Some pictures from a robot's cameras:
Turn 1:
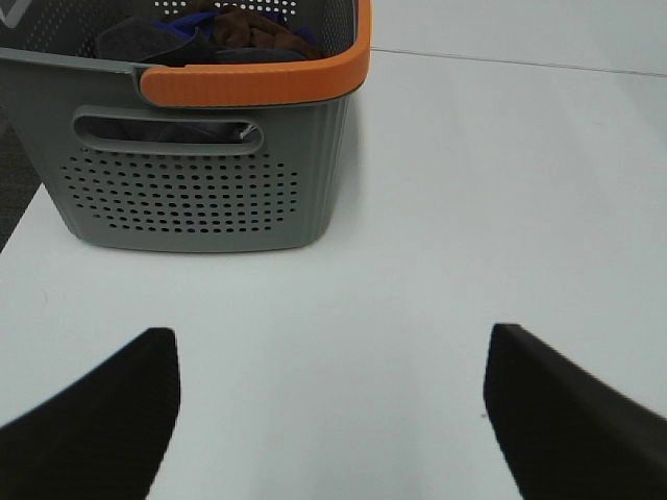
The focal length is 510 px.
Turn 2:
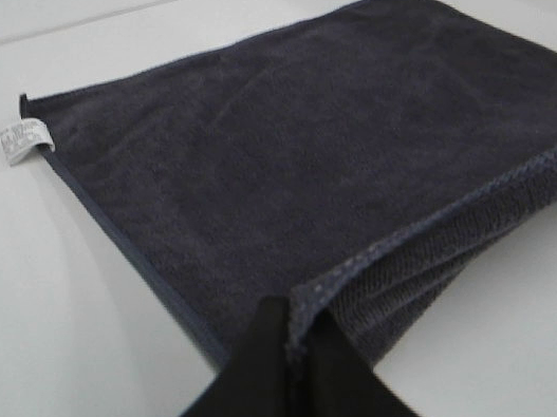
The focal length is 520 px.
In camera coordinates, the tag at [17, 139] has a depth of 11.6 in.
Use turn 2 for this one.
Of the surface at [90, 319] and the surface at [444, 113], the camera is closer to the surface at [90, 319].
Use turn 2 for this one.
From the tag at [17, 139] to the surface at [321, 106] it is 7.0 in.
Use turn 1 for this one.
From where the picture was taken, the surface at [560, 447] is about 3.5 in away.
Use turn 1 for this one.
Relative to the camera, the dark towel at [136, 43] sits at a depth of 19.8 in.
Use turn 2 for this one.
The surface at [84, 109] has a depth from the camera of 12.9 in.
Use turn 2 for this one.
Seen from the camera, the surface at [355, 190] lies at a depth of 10.7 in.
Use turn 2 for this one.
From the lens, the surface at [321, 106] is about 13.0 in away.
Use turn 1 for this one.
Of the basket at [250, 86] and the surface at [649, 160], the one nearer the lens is the basket at [250, 86].
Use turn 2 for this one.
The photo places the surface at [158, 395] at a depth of 7.7 in.
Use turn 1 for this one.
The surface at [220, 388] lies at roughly 14.8 in from the camera.
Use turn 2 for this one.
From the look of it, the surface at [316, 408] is 3.0 in from the camera.
